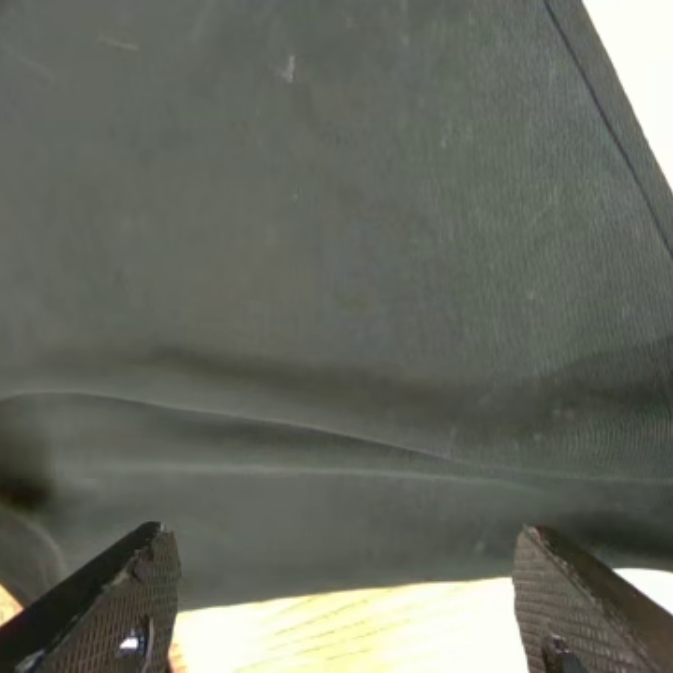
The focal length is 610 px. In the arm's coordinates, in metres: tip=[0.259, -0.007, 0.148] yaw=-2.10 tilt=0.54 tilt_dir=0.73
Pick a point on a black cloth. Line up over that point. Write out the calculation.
Black cloth: at (301, 315)
Spot straight below the gripper: (557, 332)
Gap right in the picture ~ -0.117 m
Gap up in the picture ~ -0.008 m (as if seen from straight overhead; perspective puts the point's pixel above the landing spot)
Picture right, in the arm's axes = (cos(yaw), sin(yaw)) = (cos(-2.10), sin(-2.10)) = (-0.505, -0.863)
Picture up, in the arm's axes = (-sin(yaw), cos(yaw)) = (0.863, -0.505)
Move = gap right * picture right + gap up * picture up = -0.117 * (-0.505, -0.863) + (-0.008) * (0.863, -0.505) = (0.052, 0.105) m
New position = tip + move = (0.259, -0.007) + (0.052, 0.105) = (0.311, 0.098) m
Distance to move = sqrt(0.052**2 + 0.105**2) = 0.117 m
Lined up already (within 0.02 m)? 0.117 >= 0.02, so no
